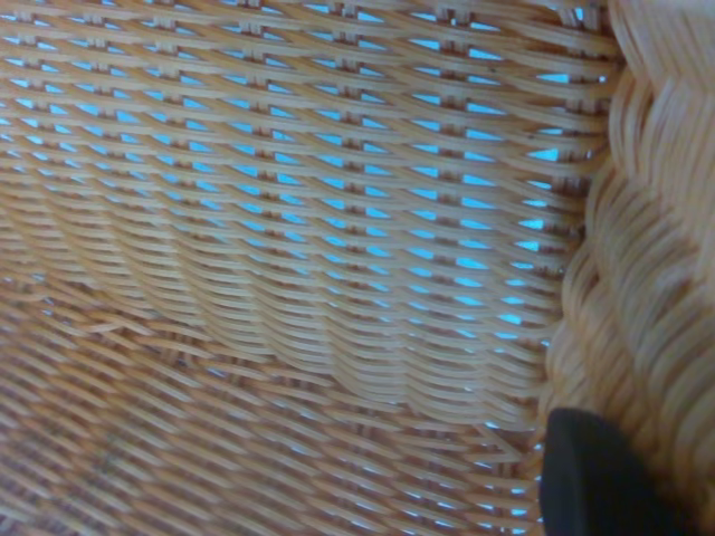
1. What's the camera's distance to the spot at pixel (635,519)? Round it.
0.08 metres
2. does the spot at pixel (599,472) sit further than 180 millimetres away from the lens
No
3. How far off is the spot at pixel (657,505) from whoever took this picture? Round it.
0.09 metres
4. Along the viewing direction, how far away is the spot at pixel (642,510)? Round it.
0.08 metres
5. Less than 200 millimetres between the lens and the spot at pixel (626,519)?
Yes
